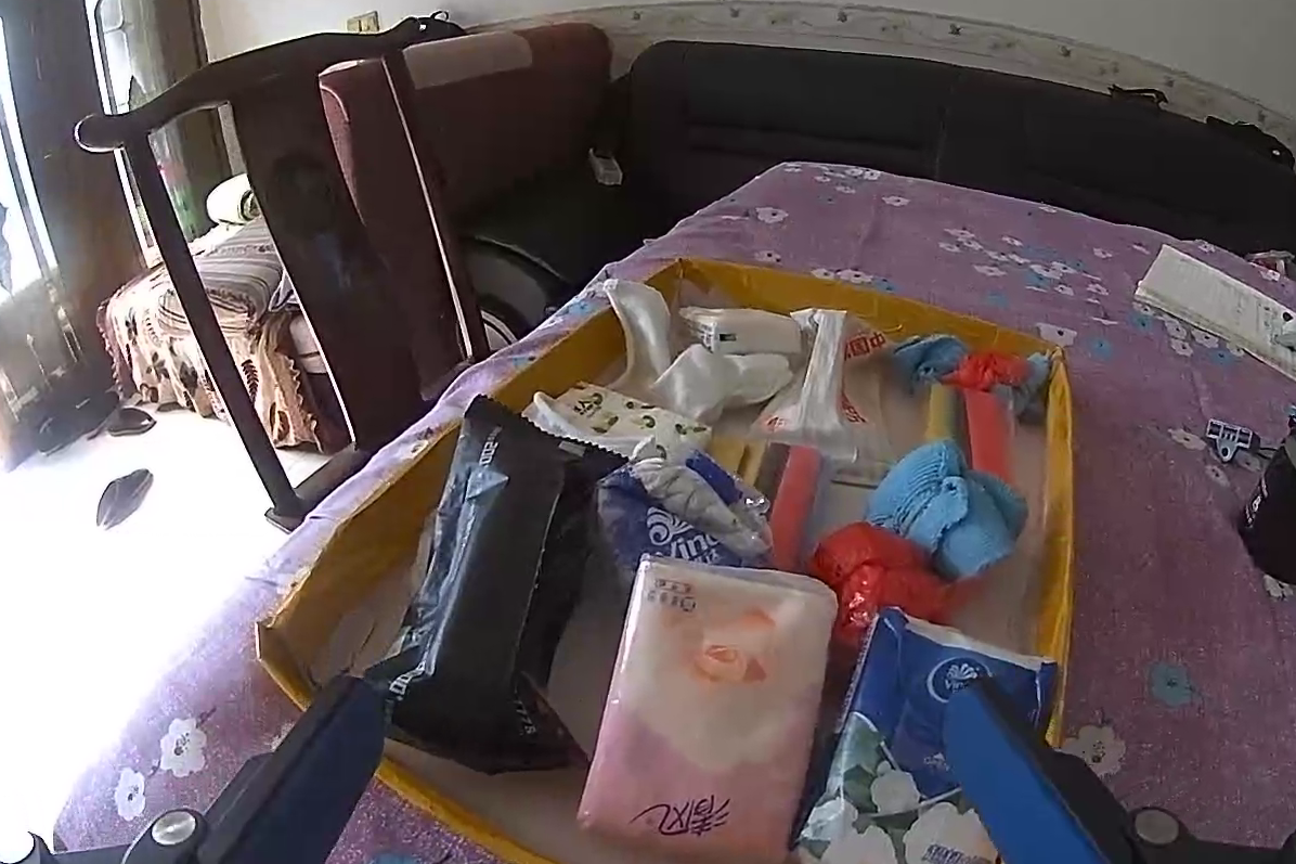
true distance the yellow cardboard tray at (1059, 505) to the blue tissue pack at (906, 766): 136 millimetres.
the pink tissue pack at (707, 713) est. width: 55 millimetres.
distance from the wooden chair at (310, 246) to the black pack at (483, 593): 668 millimetres.
